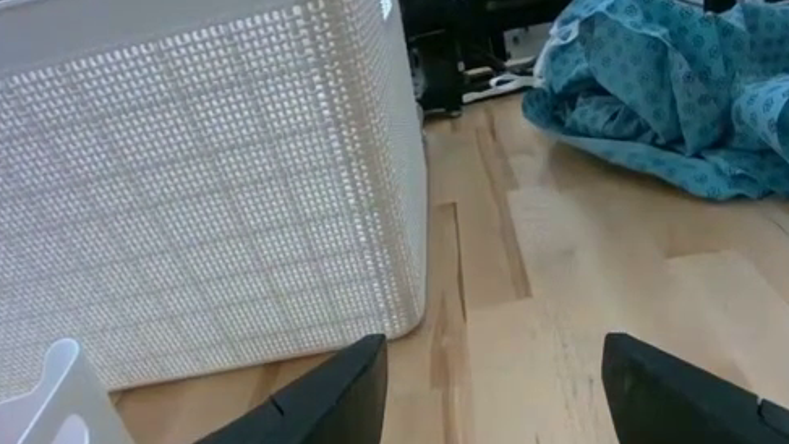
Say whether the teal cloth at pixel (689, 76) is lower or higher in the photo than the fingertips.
Higher
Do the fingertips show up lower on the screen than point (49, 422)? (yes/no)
No
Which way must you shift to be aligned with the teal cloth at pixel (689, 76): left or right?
Right
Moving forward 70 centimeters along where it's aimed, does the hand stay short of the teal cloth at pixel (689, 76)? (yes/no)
No
